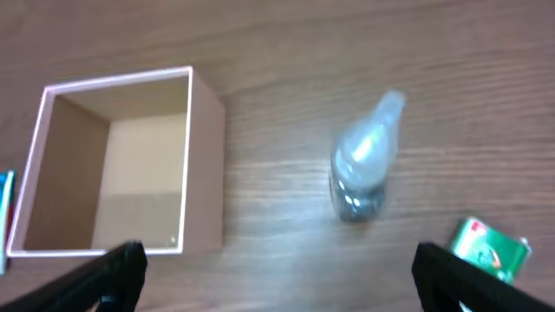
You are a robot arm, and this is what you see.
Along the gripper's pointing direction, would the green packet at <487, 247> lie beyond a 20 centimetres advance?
no

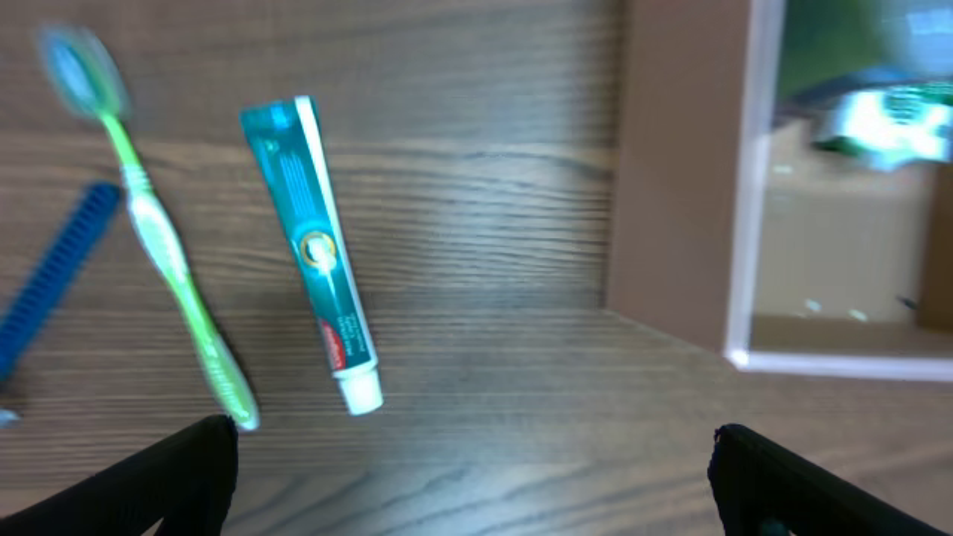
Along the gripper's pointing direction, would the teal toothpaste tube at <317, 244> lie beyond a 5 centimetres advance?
yes

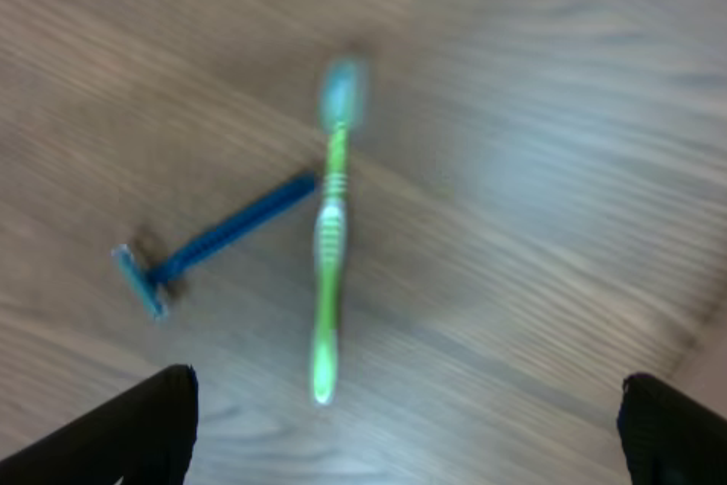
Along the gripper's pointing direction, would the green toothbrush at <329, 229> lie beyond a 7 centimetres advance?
yes

